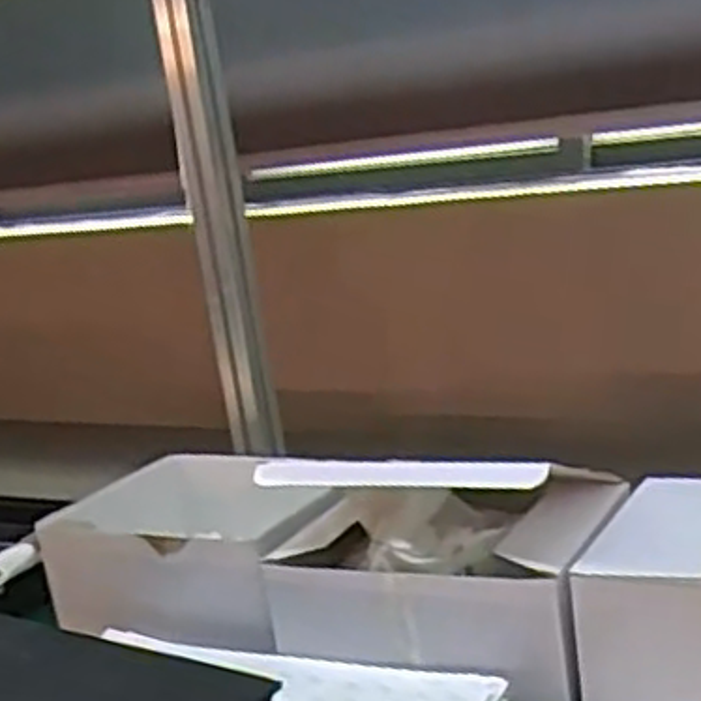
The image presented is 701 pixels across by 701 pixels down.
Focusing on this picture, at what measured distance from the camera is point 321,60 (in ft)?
6.02

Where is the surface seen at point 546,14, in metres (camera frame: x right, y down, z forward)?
(0.296, -0.505, 1.800)

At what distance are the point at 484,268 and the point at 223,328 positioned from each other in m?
0.95

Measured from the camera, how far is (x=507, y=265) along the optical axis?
2.10 meters

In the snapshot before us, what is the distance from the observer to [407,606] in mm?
860

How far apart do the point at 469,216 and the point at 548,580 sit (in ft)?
4.41

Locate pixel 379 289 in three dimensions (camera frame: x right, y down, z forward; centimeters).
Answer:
(5.4, -11.1, 218.1)

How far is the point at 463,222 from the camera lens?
209.2 centimetres

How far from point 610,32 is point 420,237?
49.6 centimetres

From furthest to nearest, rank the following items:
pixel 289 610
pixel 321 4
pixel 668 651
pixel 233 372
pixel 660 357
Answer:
pixel 660 357, pixel 321 4, pixel 233 372, pixel 289 610, pixel 668 651

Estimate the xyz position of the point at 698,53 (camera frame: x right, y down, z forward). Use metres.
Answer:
(0.530, -0.451, 1.799)

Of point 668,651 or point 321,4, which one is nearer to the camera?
point 668,651

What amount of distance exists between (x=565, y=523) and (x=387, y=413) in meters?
1.38

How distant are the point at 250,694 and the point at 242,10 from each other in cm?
126.8

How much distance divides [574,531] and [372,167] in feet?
4.18

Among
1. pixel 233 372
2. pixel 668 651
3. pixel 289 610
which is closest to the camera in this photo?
pixel 668 651

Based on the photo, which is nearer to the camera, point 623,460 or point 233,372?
point 233,372

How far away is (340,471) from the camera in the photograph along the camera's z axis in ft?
2.92

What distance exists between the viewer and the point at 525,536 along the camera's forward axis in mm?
870

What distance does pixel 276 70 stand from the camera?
5.986 feet

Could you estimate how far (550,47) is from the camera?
184.0 cm

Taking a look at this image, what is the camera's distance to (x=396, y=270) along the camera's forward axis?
7.104 ft

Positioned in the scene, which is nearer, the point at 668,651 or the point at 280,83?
the point at 668,651
